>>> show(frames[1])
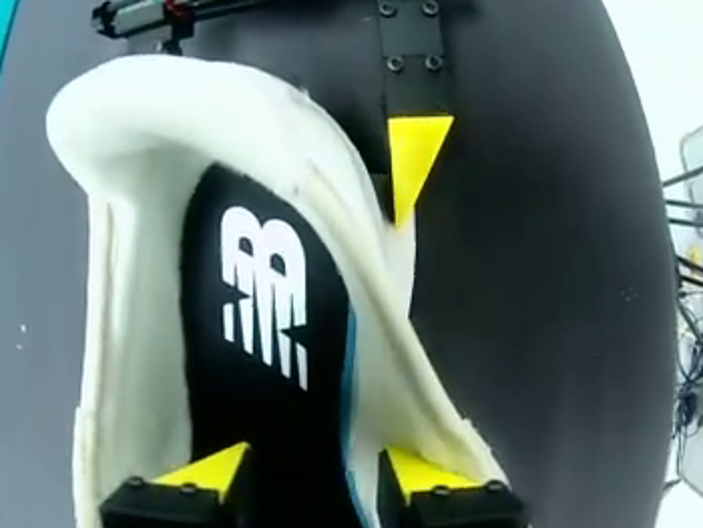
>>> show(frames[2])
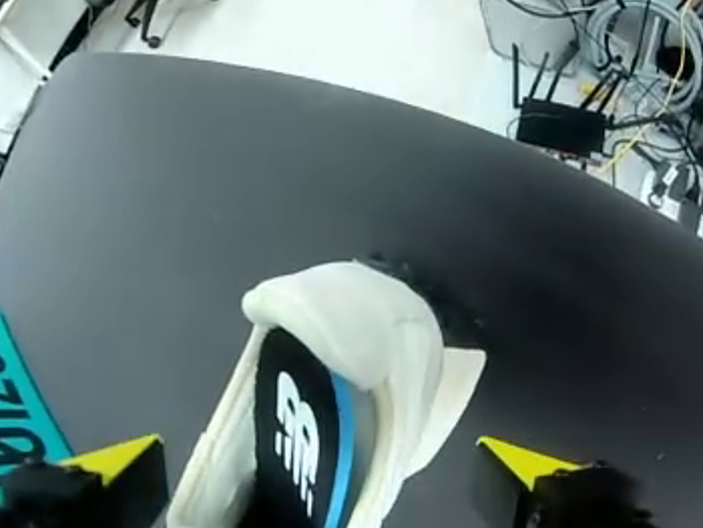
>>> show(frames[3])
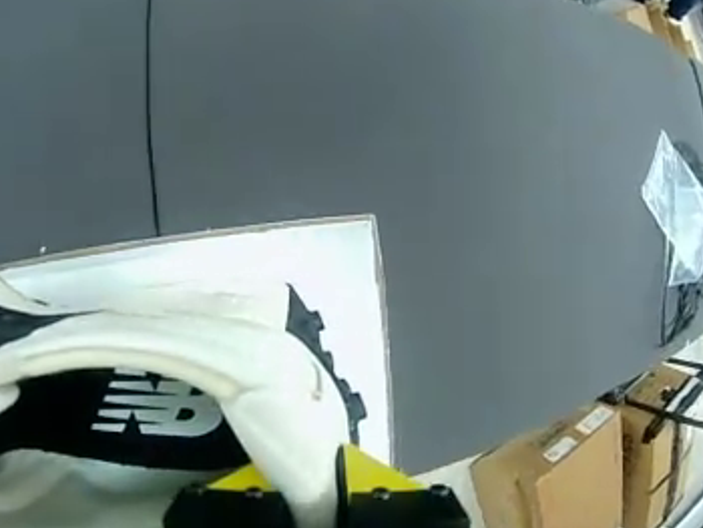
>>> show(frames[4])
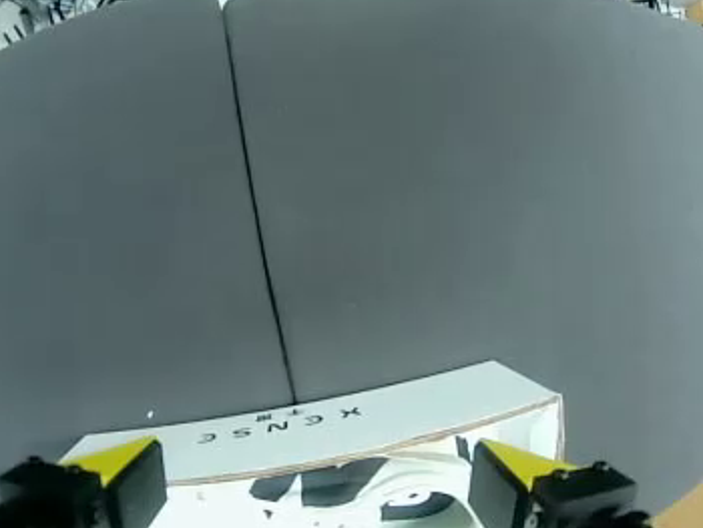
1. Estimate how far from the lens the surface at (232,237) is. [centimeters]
About 31.9cm
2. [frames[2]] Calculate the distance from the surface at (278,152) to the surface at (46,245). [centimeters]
About 32.8cm
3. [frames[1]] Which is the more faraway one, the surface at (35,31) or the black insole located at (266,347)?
The surface at (35,31)
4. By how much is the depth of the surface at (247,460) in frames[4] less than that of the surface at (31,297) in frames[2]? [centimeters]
16.2cm
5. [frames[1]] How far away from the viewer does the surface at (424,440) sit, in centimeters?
About 9.8cm
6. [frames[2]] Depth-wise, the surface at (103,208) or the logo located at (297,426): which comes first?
The logo located at (297,426)
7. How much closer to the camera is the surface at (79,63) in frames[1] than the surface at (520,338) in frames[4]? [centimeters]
15.4cm
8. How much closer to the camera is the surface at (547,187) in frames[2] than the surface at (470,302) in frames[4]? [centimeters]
13.4cm
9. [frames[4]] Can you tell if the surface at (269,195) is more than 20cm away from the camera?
Yes
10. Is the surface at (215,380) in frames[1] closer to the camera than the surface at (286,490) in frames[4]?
Yes
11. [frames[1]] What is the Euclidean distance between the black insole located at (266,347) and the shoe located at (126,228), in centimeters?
About 6.0cm
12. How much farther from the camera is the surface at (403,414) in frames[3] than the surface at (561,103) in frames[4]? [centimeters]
11.6cm
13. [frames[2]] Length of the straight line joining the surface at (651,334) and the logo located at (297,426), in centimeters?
About 18.0cm
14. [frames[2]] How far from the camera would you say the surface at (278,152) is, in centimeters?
About 28.9cm
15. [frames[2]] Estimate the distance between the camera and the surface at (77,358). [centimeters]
About 33.7cm
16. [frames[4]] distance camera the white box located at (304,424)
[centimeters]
About 28.6cm
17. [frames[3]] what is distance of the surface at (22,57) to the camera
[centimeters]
About 31.7cm
